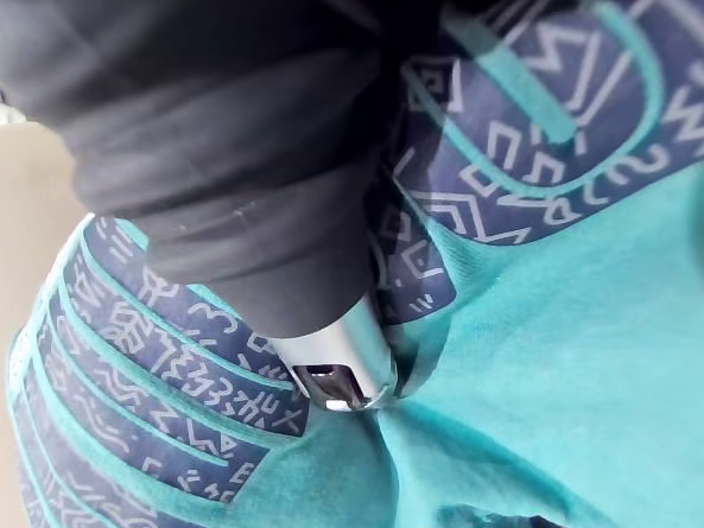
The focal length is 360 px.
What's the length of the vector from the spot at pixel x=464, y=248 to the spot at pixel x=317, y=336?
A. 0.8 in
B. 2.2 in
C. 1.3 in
C
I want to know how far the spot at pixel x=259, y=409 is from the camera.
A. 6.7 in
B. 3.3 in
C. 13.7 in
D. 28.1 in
B
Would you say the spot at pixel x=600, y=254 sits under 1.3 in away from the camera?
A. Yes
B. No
B
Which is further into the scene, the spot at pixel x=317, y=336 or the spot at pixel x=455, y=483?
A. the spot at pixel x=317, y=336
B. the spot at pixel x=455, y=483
B
